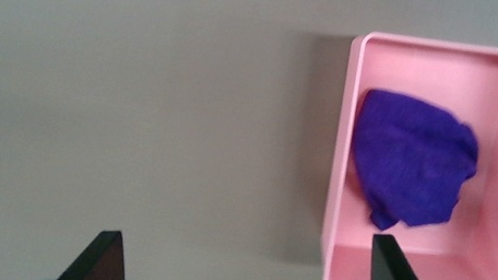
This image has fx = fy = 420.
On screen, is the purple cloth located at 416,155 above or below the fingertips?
Above

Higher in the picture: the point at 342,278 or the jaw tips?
The jaw tips

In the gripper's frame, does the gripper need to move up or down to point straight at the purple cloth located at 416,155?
Down

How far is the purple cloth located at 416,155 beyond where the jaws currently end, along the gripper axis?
About 39.1 cm

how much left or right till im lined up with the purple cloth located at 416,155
19.7 cm to the right

